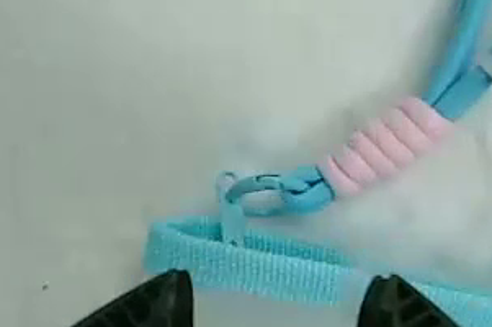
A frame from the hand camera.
(1) How long is it, the pink coil, in cm? Digits only.
Solution: 3
